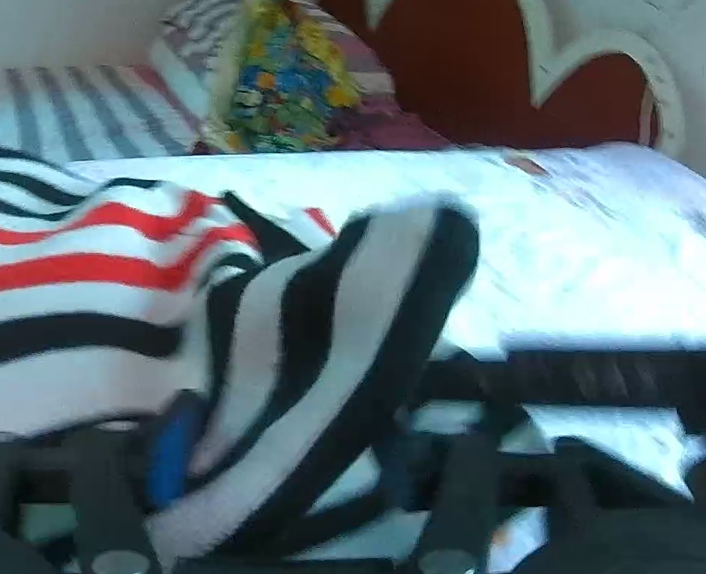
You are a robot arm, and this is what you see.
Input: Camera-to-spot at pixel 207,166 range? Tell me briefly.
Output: Somewhere near 0.46 metres.
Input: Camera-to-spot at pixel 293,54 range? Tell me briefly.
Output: Somewhere near 1.28 metres.
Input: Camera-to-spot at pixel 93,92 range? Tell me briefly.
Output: Somewhere near 1.35 metres.
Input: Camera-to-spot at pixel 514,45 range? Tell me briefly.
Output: Somewhere near 1.34 metres.
